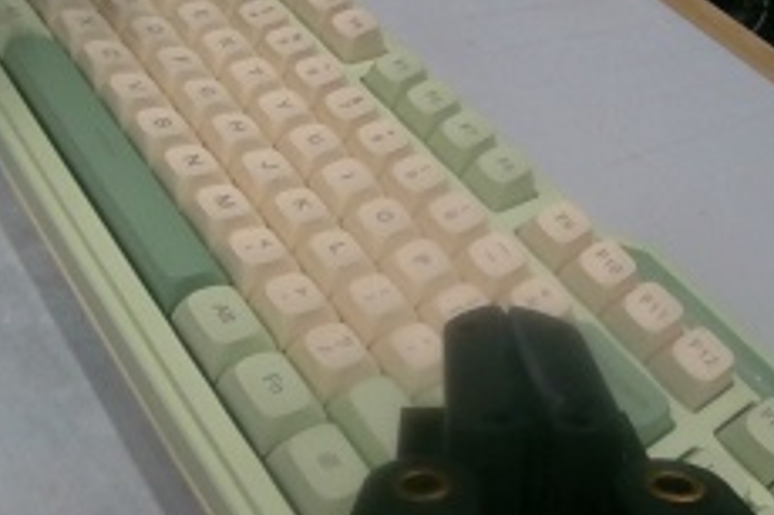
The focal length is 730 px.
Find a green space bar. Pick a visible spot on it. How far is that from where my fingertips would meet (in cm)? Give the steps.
Where the fingertips would meet: pixel (504, 392), depth: about 11.2 cm
Green space bar: pixel (163, 247), depth: about 18.6 cm
Forward = object depth - fingertip depth = 18.6 - 11.2 = 7.4 cm
Right of the fingertips: about -8.1 cm
Down from the fingertips: about -3.3 cm
Total distance = sqrt(forward^2 + right^2 + down^2) = sqrt(7.4^2 + (-8.1)^2 + (-3.3)^2) = 11.5 cm
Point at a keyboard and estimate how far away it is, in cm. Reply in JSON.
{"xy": [287, 207], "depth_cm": 20.5}
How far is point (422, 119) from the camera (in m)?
0.24
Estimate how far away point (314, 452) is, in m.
0.16
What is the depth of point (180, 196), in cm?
20.4
